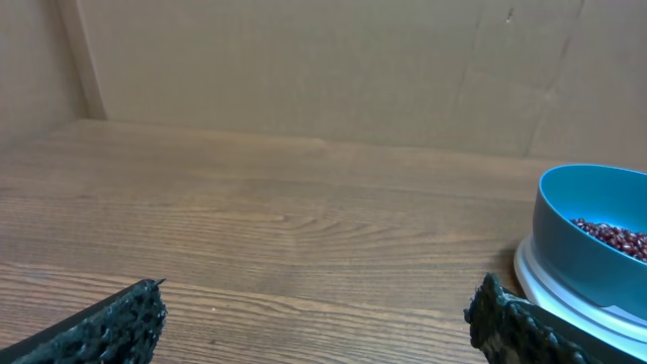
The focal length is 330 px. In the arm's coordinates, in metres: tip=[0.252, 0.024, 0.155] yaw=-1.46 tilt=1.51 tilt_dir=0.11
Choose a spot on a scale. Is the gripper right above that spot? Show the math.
Scale: pixel (608, 323)
Spot straight below the gripper: below the image
Offset right in the image ≈ 0.230 m
Offset up in the image ≈ 0.100 m
Image right, in the arm's axes = (cos(yaw), sin(yaw)) = (cos(-1.46), sin(-1.46)) = (0.111, -0.994)
Image up, in the arm's axes = (-sin(yaw), cos(yaw)) = (0.994, 0.111)
Move = offset right × image right + offset up × image up = 0.230 × (0.111, -0.994) + 0.100 × (0.994, 0.111) = (0.125, -0.218) m
Target = tip + move = (0.252, 0.024) + (0.125, -0.218) = (0.377, -0.194) m
Distance to move = √(0.125² + (-0.218)²) = 0.251 m
Lined up (within 0.02 m)? 0.251 ≥ 0.02, so no
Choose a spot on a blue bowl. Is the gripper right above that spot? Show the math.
Blue bowl: pixel (593, 192)
Spot straight below the gripper: below the image
Offset right in the image ≈ 0.285 m
Offset up in the image ≈ 0.222 m
Image right, in the arm's axes = (cos(yaw), sin(yaw)) = (cos(-1.46), sin(-1.46)) = (0.111, -0.994)
Image up, in the arm's axes = (-sin(yaw), cos(yaw)) = (0.994, 0.111)
Move = offset right × image right + offset up × image up = 0.285 × (0.111, -0.994) + 0.222 × (0.994, 0.111) = (0.252, -0.259) m
Target = tip + move = (0.252, 0.024) + (0.252, -0.259) = (0.504, -0.235) m
Distance to move = √(0.252² + (-0.259)²) = 0.361 m
Lined up (within 0.02 m)? 0.361 ≥ 0.02, so no
